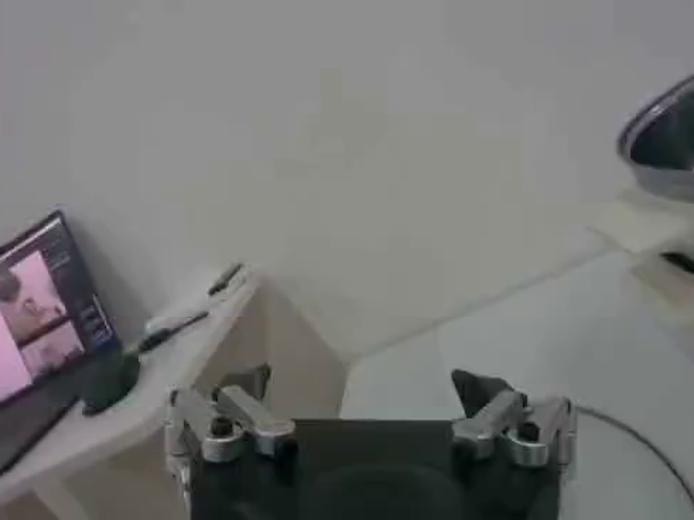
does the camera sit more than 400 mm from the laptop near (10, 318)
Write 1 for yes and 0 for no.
1
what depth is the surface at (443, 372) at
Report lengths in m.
Its depth is about 0.609 m.
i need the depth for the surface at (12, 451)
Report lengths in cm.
I'd say 52.4 cm.
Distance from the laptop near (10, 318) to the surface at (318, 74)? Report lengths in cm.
roughly 64.5 cm
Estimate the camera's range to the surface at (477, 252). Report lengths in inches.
About 26.7 in from the camera.
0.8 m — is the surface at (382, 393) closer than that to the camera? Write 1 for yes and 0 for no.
1
